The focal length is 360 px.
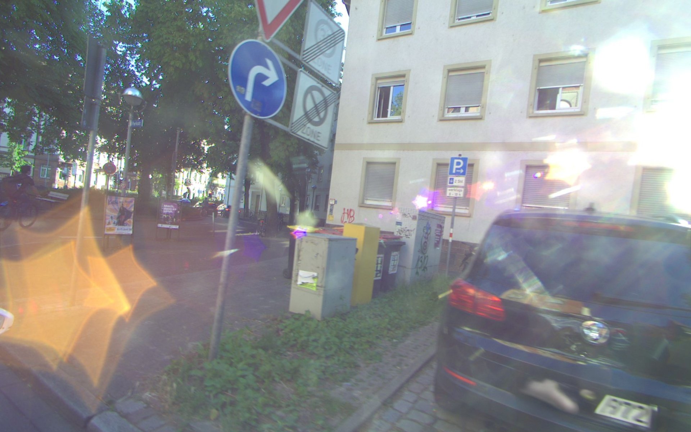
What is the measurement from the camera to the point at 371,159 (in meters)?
13.2

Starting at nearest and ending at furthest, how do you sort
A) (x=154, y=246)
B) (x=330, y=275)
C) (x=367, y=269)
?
(x=330, y=275) < (x=367, y=269) < (x=154, y=246)

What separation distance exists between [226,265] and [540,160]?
9049 mm

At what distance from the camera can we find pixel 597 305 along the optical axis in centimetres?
183

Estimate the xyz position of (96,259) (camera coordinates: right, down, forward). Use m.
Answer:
(-5.09, 0.66, 7.20)

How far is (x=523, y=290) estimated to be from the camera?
2043mm

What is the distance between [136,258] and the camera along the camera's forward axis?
7.69 metres

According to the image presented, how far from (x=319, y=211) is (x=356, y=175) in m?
25.0

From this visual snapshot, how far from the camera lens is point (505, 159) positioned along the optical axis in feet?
35.5

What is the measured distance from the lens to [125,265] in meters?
6.84

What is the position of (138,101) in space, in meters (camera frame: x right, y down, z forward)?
(-4.95, -2.82, 8.42)

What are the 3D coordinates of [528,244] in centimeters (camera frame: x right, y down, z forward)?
(111, 11, 218)

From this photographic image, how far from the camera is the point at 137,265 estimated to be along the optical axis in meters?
6.90

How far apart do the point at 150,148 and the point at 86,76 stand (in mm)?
19708

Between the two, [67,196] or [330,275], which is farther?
[67,196]

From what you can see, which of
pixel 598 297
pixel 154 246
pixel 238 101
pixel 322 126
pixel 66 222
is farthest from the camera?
pixel 66 222

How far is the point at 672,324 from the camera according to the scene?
1735 millimetres

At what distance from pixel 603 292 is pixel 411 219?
562cm

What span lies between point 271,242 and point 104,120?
519 inches

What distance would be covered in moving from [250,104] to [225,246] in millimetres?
9170

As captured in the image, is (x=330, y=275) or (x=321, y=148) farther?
(x=330, y=275)

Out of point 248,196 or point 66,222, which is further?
point 248,196

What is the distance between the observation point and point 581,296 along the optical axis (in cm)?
189
